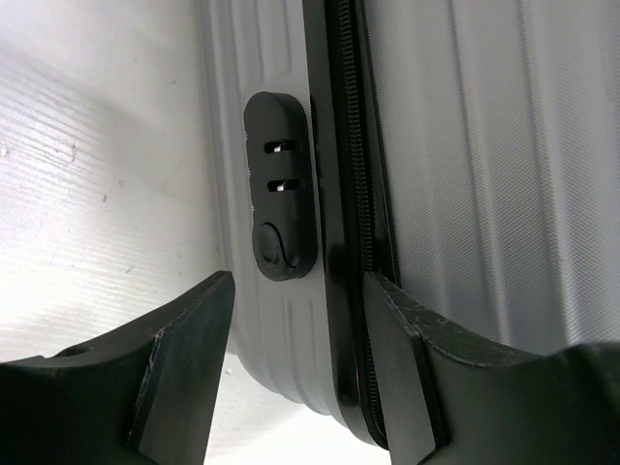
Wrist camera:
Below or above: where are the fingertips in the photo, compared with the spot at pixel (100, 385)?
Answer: The fingertips appear above the spot at pixel (100, 385) in the photo.
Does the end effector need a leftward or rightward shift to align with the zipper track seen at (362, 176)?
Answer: My answer: right.
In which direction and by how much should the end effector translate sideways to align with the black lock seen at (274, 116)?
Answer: For the black lock: 0.7 cm left.
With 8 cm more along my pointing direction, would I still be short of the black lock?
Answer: no
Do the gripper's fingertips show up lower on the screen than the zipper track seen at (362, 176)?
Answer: Yes.
